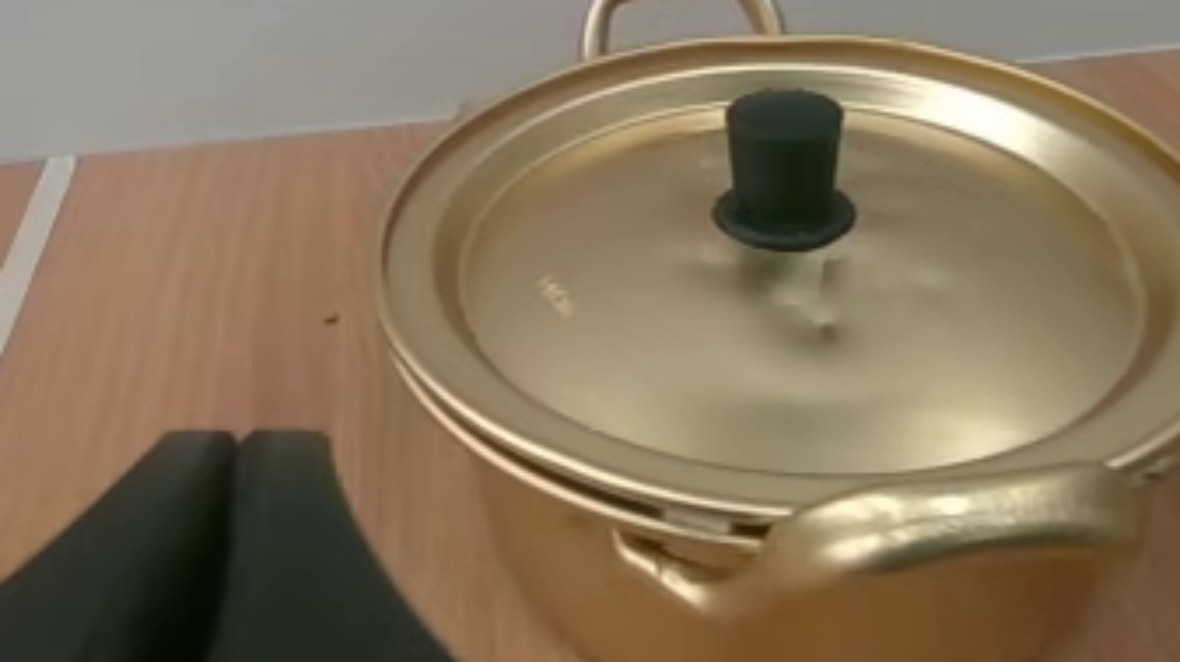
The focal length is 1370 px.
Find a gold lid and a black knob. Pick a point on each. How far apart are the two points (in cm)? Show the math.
Gold lid: at (1038, 292), depth ≈ 25.3 cm
Black knob: at (779, 204), depth ≈ 26.8 cm
Offset across the image ≈ 4.7 cm
Depth offset = 26.8 − 25.3 = 1.5 cm
Distance = √(offset across the image² + depth offset²) = √(4.7² + 1.5²) = 4.9 cm
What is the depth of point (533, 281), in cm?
28.0
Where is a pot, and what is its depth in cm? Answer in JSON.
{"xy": [821, 341], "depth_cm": 24.5}
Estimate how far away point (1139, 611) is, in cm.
27.5
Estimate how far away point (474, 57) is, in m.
0.488
